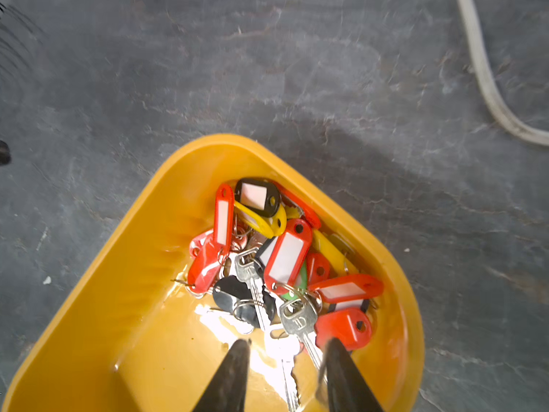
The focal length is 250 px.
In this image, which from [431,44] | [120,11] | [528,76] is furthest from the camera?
[120,11]

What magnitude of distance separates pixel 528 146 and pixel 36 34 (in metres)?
0.56

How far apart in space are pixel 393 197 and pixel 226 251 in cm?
12.0

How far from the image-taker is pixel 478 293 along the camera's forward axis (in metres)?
0.14

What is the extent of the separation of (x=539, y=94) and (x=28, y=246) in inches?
18.43

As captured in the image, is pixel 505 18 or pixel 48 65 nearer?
pixel 505 18

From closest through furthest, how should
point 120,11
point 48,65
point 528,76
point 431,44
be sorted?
1. point 528,76
2. point 431,44
3. point 120,11
4. point 48,65

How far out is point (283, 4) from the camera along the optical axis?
0.22 meters

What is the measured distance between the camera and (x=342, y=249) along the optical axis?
0.15 metres

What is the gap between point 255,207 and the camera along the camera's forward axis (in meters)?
0.16

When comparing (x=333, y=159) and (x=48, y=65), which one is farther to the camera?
(x=48, y=65)

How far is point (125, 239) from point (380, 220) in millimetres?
161

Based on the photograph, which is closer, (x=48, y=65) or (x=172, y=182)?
(x=172, y=182)

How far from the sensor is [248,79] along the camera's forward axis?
22.0 centimetres

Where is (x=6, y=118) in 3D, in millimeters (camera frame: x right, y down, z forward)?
(-354, -108, 342)

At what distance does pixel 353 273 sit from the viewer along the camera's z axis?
5.69 inches

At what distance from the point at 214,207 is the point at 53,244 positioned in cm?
21.0

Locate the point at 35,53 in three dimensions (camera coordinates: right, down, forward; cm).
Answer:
(-31.9, -19.1, 34.4)

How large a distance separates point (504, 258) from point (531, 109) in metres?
0.09

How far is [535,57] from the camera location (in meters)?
0.15

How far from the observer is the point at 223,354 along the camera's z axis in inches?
7.23

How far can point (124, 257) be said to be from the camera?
15.7 centimetres

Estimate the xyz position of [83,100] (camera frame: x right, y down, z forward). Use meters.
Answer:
(-0.220, -0.113, 0.293)
